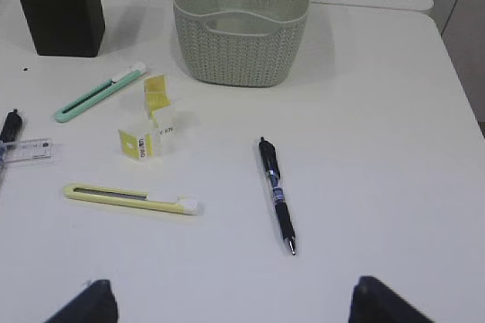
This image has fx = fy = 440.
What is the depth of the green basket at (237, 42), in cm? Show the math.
Physical span ≈ 13.4 cm
Edge pixels: (180, 43), (299, 43)
Span in pixels = 299 - 180 = 119 px
Depth = focal length * physical span / span in pixels = 440 * 13.4 / 119 = 49.5 cm
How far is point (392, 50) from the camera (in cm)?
59.8
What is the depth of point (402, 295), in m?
0.370
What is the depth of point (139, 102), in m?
0.508
